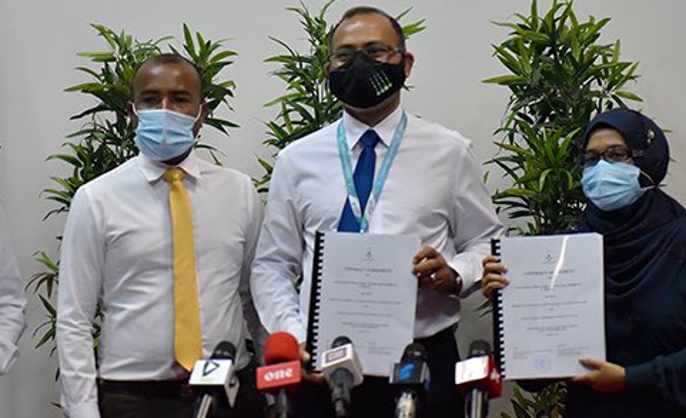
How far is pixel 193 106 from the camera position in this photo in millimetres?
3241

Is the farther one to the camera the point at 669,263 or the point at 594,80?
the point at 594,80

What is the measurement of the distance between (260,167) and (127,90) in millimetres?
828

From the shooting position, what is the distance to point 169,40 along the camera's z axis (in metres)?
4.79

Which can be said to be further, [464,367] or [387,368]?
[387,368]

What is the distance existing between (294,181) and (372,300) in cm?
52

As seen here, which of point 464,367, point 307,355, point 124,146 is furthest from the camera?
point 124,146

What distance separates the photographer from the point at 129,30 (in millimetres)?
4791

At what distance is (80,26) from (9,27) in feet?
1.06

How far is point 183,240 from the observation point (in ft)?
10.4

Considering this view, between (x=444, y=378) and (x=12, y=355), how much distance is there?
4.04ft

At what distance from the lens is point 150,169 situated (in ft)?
10.7

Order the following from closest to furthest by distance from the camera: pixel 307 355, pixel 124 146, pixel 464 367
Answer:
pixel 464 367, pixel 307 355, pixel 124 146

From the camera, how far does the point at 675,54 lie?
4875 mm

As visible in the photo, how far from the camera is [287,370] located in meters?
2.22

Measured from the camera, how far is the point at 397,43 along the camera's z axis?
10.2 ft

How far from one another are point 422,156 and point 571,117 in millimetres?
1219

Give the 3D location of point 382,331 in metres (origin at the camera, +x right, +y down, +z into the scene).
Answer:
(0.10, 0.32, 2.83)

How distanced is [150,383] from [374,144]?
0.96 meters

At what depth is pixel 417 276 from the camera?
2.87 meters

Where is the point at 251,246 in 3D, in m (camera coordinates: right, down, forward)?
(-0.28, 0.11, 3.34)

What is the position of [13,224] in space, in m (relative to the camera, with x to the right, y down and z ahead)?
(-1.49, 0.07, 4.79)
